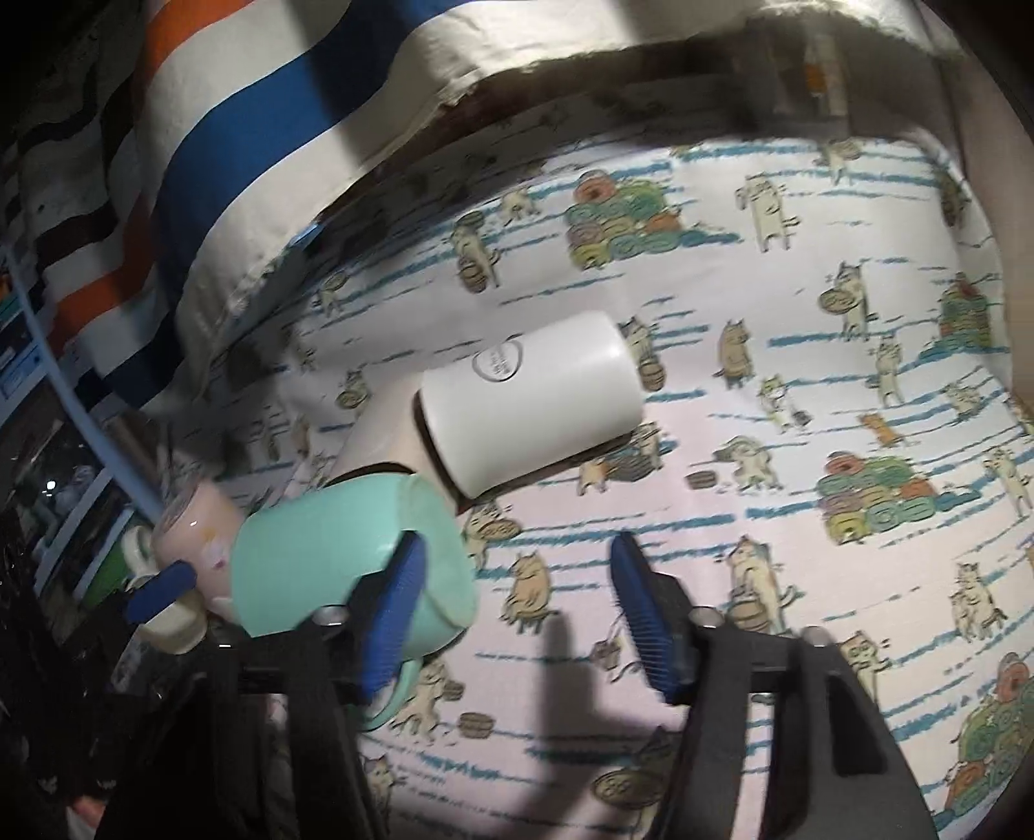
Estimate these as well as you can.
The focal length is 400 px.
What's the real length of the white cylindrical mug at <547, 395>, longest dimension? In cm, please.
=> around 10.9 centimetres
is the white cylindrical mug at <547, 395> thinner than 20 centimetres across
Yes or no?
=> yes
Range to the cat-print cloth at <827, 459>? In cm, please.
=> around 16.8 centimetres
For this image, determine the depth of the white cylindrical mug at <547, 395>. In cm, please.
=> around 19.6 centimetres
